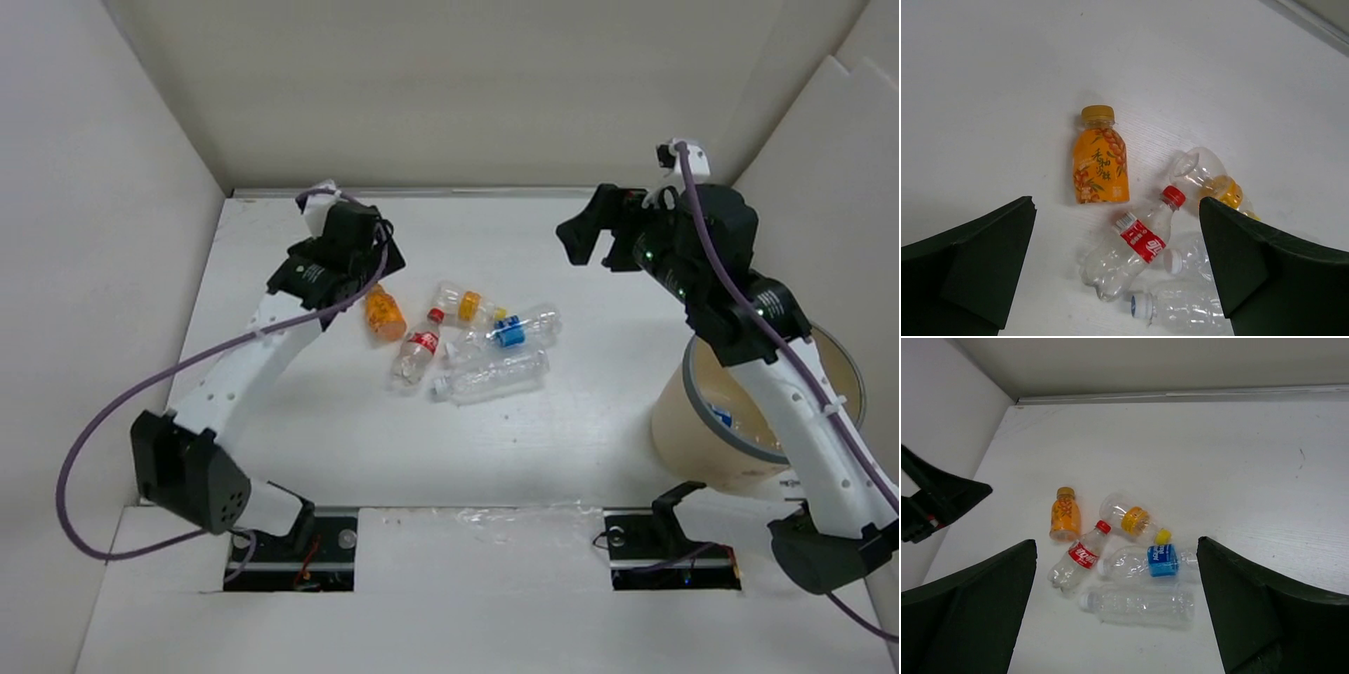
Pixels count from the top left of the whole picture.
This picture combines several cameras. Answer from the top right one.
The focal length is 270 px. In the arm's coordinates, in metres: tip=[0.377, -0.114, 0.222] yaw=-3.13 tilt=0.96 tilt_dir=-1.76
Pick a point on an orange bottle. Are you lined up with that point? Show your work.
Orange bottle: pixel (1100, 164)
Going straight down, the gripper lands at: (1083, 192)
Gap right in the picture ≈ 0.018 m
Gap up in the picture ≈ 0.031 m
Picture right, in the arm's axes = (cos(yaw), sin(yaw)) = (cos(-3.13), sin(-3.13)) = (-1.000, -0.012)
Picture up, in the arm's axes = (-sin(yaw), cos(yaw)) = (0.012, -1.000)
Move = gap right × picture right + gap up × picture up = 0.018 × (-1.000, -0.012) + 0.031 × (0.012, -1.000) = (-0.018, -0.031) m
Goal = tip + move = (0.377, -0.114) + (-0.018, -0.031) = (0.359, -0.145) m
Distance to move = √((-0.018)² + (-0.031)²) = 0.036 m
Lined up (within 0.02 m)? 0.036 ≥ 0.02, so no
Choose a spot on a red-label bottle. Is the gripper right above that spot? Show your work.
Red-label bottle: pixel (1135, 245)
Going straight down, the gripper lands at: (1083, 192)
Gap right in the picture ≈ 0.059 m
Gap up in the picture ≈ -0.061 m
Picture right, in the arm's axes = (cos(yaw), sin(yaw)) = (cos(-3.13), sin(-3.13)) = (-1.000, -0.012)
Picture up, in the arm's axes = (-sin(yaw), cos(yaw)) = (0.012, -1.000)
Move = gap right × picture right + gap up × picture up = 0.059 × (-1.000, -0.012) + (-0.061) × (0.012, -1.000) = (-0.060, 0.060) m
Goal = tip + move = (0.377, -0.114) + (-0.060, 0.060) = (0.317, -0.054) m
Distance to move = √((-0.060)² + 0.060²) = 0.085 m
Lined up (within 0.02 m)? 0.085 ≥ 0.02, so no
